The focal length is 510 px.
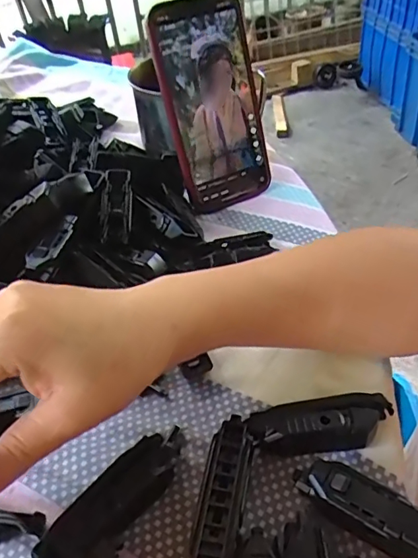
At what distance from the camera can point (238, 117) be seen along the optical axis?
0.426m

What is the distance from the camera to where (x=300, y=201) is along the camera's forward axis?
44.3cm

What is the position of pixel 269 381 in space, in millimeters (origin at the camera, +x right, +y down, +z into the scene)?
(37, 63, 314)

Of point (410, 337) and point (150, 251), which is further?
point (150, 251)

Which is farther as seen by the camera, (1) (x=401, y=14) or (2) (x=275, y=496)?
(1) (x=401, y=14)

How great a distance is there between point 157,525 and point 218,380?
91 millimetres

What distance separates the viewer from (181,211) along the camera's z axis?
403 mm

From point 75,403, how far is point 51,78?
58.8 cm

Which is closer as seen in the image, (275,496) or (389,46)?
(275,496)

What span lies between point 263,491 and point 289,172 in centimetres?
30.2

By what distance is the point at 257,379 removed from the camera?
12.41 inches

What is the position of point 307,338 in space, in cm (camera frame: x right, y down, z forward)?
(5.6, 3.4, 29.4)

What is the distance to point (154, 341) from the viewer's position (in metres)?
0.233

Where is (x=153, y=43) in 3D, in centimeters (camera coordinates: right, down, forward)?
(-4.2, -17.6, 38.5)

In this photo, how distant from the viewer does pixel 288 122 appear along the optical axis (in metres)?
2.332

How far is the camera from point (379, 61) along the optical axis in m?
2.311

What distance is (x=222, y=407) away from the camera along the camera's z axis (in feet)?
0.992

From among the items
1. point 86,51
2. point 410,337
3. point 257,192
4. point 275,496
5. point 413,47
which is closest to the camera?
point 275,496

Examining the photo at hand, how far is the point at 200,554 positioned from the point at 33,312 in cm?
12.5

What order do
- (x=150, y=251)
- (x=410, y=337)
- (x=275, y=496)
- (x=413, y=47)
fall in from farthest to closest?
(x=413, y=47), (x=150, y=251), (x=410, y=337), (x=275, y=496)

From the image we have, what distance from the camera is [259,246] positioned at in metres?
0.386

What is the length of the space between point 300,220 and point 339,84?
2428 millimetres

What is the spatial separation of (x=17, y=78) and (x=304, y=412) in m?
0.593
